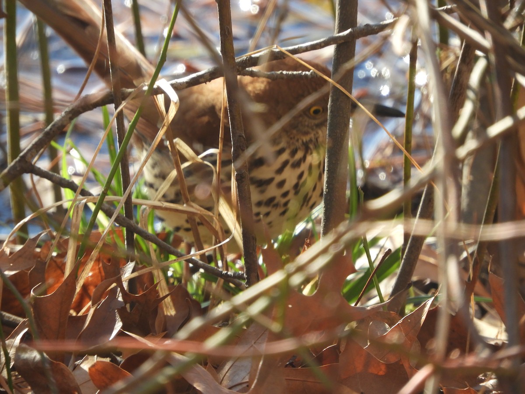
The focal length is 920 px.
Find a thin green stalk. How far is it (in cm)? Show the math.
Location: (127, 135)
Edges: (79, 257), (178, 5)
Apparent span = √((178 - 79)² + (257 - 5)²) = 271 px
True span ≈ 12.7 cm
Depth = focal length × true span / apparent span = 920 × 12.7 / 271 = 43.1 cm
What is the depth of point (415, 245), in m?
0.474
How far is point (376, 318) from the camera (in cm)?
46.3
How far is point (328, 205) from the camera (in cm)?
47.0
